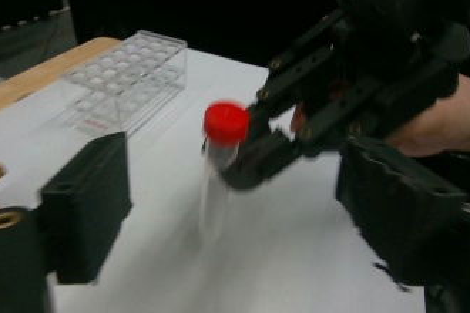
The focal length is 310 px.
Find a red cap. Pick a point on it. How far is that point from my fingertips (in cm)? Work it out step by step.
Where the fingertips would meet: pixel (231, 163), depth ~ 11.4 cm
Red cap: pixel (227, 117), depth ~ 14.9 cm
Ahead = object depth - fingertip depth = 14.9 - 11.4 = 3.5 cm
Right of the fingertips ~ 0.1 cm
Down from the fingertips ~ -2.0 cm
Straight-line distance = sqrt(ahead**2 + right**2 + down**2) = sqrt(3.5**2 + 0.1**2 + (-2.0)**2) = 4.0 cm
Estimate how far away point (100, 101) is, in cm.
40.9
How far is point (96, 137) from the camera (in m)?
0.374
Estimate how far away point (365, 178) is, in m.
0.081
